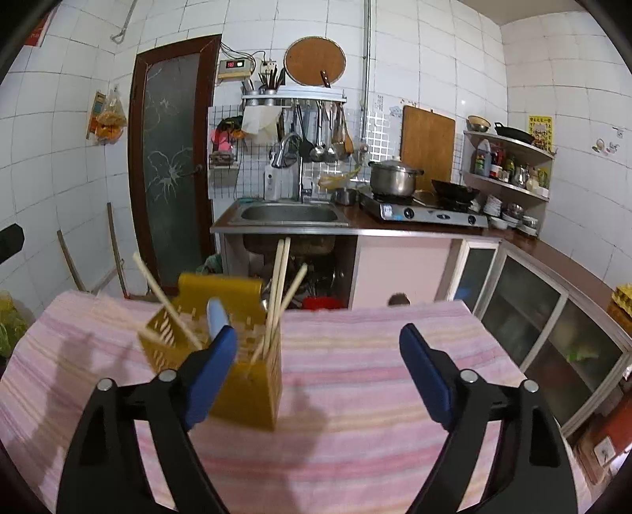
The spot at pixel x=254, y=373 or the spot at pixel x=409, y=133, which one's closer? spot at pixel x=254, y=373
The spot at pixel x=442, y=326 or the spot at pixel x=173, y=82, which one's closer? spot at pixel x=442, y=326
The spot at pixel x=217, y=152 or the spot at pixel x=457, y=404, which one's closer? spot at pixel x=457, y=404
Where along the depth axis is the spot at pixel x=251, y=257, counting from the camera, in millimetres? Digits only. 1407
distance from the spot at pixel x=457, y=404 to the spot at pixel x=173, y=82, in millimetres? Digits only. 1834
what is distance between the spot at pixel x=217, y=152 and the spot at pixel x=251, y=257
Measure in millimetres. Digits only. 644
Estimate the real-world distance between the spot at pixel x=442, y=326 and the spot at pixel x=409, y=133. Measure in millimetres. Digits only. 1383
